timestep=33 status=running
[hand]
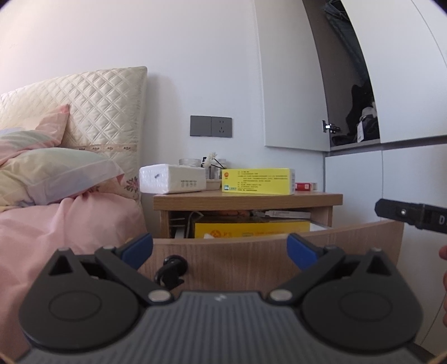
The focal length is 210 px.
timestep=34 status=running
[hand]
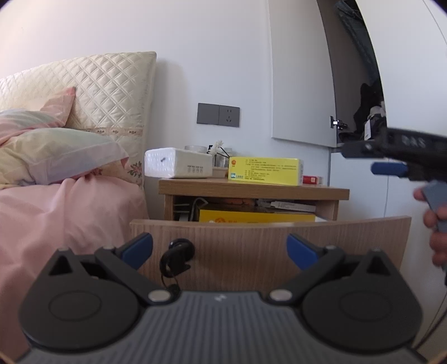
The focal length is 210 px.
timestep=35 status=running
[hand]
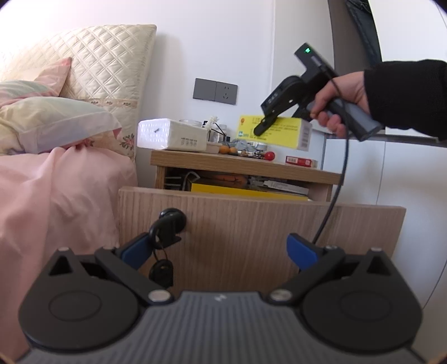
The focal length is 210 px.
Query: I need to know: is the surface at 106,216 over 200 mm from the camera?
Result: Yep.
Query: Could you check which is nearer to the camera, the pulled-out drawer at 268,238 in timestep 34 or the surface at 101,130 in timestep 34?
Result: The pulled-out drawer at 268,238 in timestep 34.
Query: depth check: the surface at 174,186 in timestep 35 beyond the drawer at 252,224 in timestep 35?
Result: Yep.
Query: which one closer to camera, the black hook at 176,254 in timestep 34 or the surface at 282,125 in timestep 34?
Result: The black hook at 176,254 in timestep 34.
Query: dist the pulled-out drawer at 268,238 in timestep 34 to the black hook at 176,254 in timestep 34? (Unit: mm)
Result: Approx. 87 mm.
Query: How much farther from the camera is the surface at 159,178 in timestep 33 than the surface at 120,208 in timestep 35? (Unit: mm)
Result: 238 mm.
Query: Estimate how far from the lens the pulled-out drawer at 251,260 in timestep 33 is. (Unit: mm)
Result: Approx. 195 mm.
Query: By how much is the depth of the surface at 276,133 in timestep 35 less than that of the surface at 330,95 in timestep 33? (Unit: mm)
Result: 547 mm.
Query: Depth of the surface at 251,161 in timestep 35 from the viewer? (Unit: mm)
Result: Approx. 355 mm.
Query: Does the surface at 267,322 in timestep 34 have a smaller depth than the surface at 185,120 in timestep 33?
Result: Yep.
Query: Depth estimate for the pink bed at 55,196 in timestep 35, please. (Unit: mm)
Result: Approx. 167 mm.
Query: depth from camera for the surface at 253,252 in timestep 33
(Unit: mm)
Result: Approx. 195 mm.
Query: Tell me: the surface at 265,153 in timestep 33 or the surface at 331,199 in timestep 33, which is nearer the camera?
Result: The surface at 331,199 in timestep 33.
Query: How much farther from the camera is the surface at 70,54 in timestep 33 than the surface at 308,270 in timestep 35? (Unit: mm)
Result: 569 mm.
